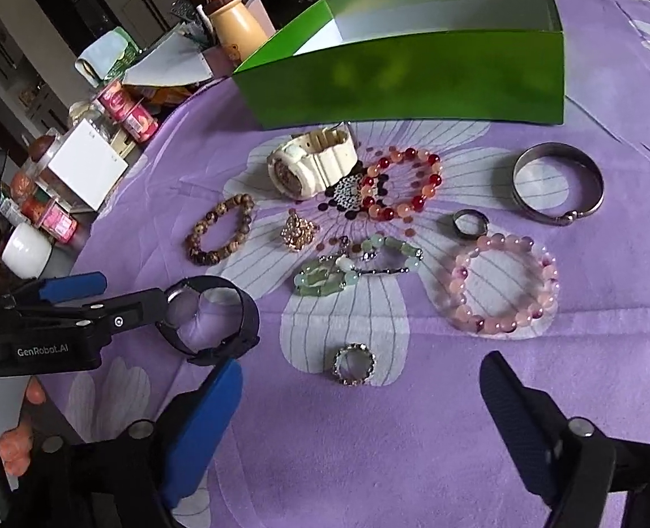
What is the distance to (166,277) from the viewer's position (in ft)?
0.90

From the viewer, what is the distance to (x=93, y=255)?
0.38 m

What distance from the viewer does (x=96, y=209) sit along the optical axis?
1.545 ft

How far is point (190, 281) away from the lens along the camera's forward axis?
0.711 ft

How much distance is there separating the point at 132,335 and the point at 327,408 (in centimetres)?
18.7

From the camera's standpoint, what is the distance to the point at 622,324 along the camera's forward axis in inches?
4.57

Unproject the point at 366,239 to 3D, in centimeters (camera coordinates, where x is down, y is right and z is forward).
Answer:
(-1.5, 2.5, 20.9)

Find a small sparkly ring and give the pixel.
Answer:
(354, 363)

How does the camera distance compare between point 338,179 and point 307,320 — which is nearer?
point 307,320

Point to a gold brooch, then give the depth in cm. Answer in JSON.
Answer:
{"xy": [300, 233], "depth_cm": 22.2}

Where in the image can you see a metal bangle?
(557, 182)

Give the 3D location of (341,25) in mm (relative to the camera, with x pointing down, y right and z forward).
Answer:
(-317, 13, 386)

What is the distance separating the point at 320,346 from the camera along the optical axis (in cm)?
18.2

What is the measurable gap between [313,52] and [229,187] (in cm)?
13.8

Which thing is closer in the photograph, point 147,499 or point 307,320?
point 147,499

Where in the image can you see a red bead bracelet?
(405, 185)

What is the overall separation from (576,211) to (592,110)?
114mm

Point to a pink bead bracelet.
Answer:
(504, 287)

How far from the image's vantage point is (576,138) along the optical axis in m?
0.18

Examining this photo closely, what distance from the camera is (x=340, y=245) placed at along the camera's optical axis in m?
0.21

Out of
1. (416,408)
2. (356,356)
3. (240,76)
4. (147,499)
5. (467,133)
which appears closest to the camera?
(147,499)

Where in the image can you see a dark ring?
[470,223]

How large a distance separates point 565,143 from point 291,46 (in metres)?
0.30
